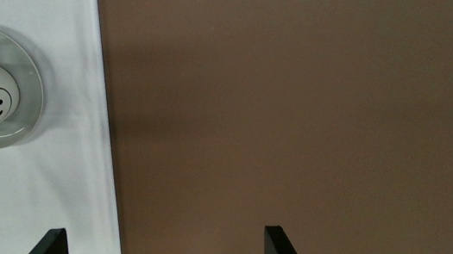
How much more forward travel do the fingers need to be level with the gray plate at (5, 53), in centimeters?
32.4 centimeters
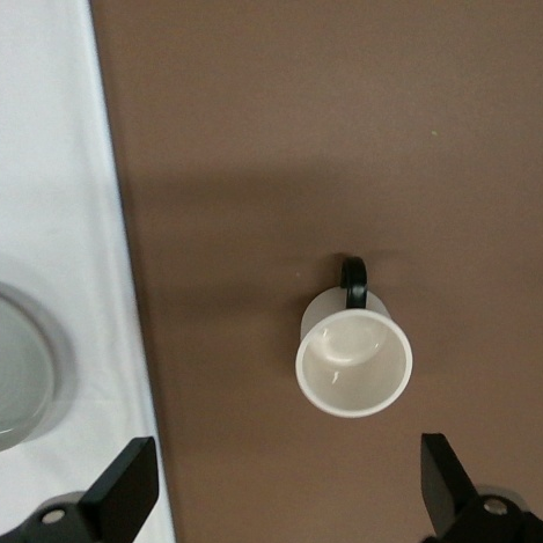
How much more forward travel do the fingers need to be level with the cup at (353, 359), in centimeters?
28.4 centimeters
